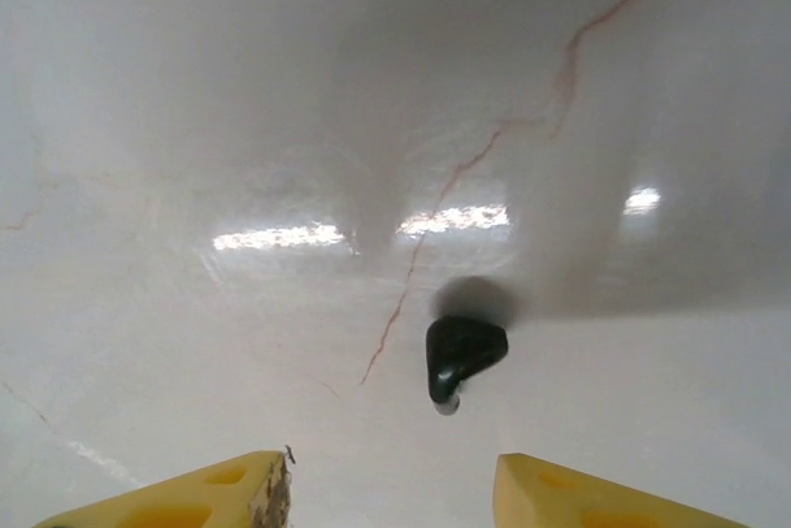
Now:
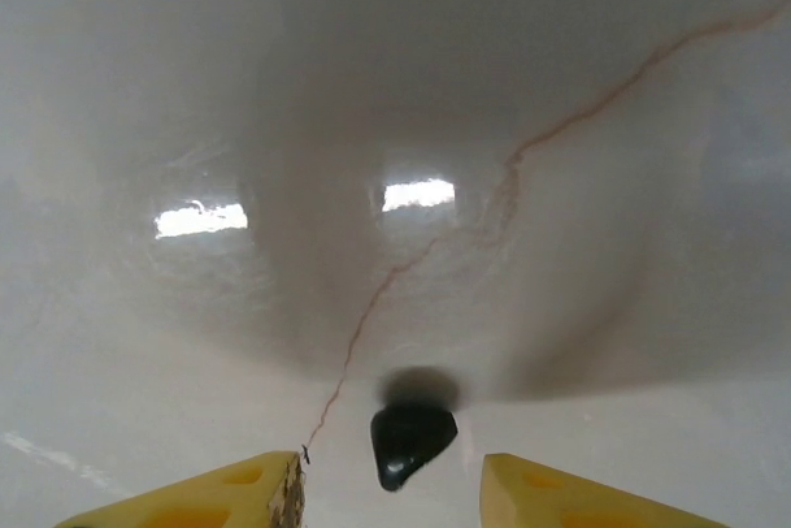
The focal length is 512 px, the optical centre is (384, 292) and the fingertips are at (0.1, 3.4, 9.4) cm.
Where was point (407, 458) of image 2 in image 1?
[456, 367]
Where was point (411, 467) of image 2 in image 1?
[460, 375]
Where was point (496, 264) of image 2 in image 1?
[555, 159]
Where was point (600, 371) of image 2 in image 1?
[660, 284]
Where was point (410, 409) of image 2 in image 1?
[463, 321]
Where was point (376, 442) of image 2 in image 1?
[429, 354]
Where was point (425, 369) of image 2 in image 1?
[480, 282]
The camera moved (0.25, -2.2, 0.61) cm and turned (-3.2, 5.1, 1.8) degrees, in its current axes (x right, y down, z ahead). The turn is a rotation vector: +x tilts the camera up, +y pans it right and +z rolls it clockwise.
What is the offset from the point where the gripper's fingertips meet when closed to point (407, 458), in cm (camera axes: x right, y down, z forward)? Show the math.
In image 1: (456, 367)
Lens distortion: small
Without the rotation = (456, 367) rotated by (3.2, -5.1, -1.8) degrees = (411, 336)
Shift in y = 336 − 458 = -122 px
Pixels from centre = 336 − 292 = 44 px
Depth = (focal length × move down − pixels from centre × move ahead) ÷ shift = (512 × (-2.2) − 44 × 0.61) ÷ (-122) = (-1126.4 − 26.84) ÷ (-122) = -1153.24 ÷ (-122) = 9.5 cm
Right of the camera = (x − centre x) × depth ÷ focal length = (407 − 384) × 9.5 ÷ 512 = 0.4 cm
Down from the camera = (y − centre y) × depth ÷ focal length = (458 − 292) × 9.5 ÷ 512 = 3.1 cm
Offset = (right, down, depth) − fingertips = (0.4, 3.1, 9.5) − (0.1, 3.4, 9.4) = (0.3, -0.3, 0.1) cm
If I closed now, would that point be between the fingertips? yes
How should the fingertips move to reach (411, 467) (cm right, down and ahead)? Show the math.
In image 1: (460, 375)
Lens distortion: small
Without the rotation = (460, 375) rotated by (3.2, -5.1, -1.8) degrees = (416, 344)
Shift in y = 344 − 467 = -123 px
Pixels from centre = 344 − 292 = 52 px
Depth = (focal length × move down − pixels from centre × move ahead) ÷ shift = (512 × (-2.2) − 52 × 0.61) ÷ (-123) = (-1126.4 − 31.72) ÷ (-123) = -1158.12 ÷ (-123) = 9.4 cm
Right of the camera = (x − centre x) × depth ÷ focal length = (411 − 384) × 9.4 ÷ 512 = 0.5 cm
Down from the camera = (y − centre y) × depth ÷ focal length = (467 − 292) × 9.4 ÷ 512 = 3.2 cm
Offset = (right, down, depth) − fingertips = (0.5, 3.2, 9.4) − (0.1, 3.4, 9.4) = (0.4, -0.2, 0.0) cm
If I closed now, would that point be between the fingertips? yes
